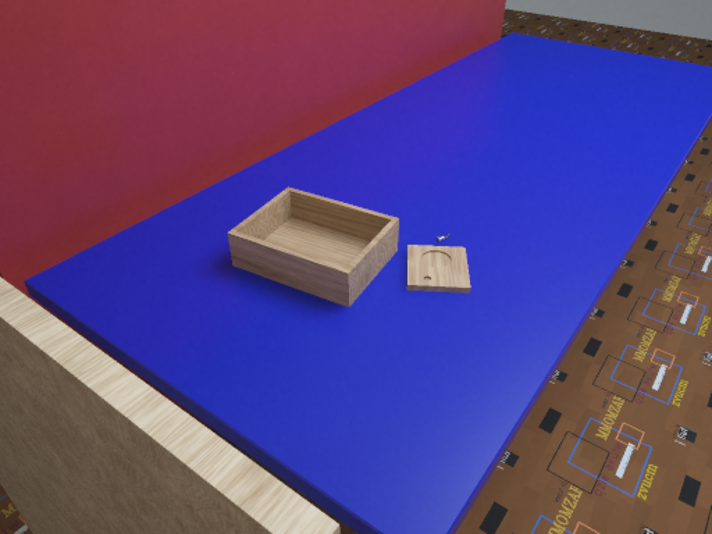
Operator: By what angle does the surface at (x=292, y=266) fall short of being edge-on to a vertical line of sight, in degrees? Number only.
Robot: 0
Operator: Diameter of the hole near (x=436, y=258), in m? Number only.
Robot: 0.044
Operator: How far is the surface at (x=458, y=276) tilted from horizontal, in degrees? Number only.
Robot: 0
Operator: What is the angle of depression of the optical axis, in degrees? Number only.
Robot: 37
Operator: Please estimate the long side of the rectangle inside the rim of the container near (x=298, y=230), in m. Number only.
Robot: 0.182
